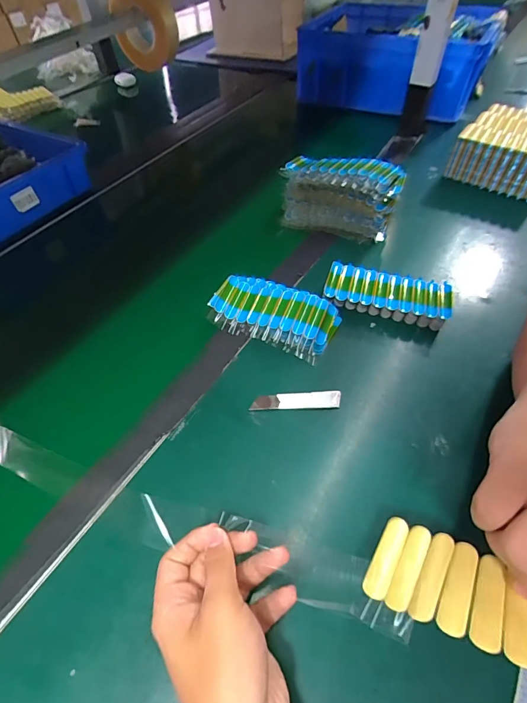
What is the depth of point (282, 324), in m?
0.459
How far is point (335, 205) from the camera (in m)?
0.539
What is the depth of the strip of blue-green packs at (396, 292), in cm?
48.4
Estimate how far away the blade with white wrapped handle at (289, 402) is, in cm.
40.8
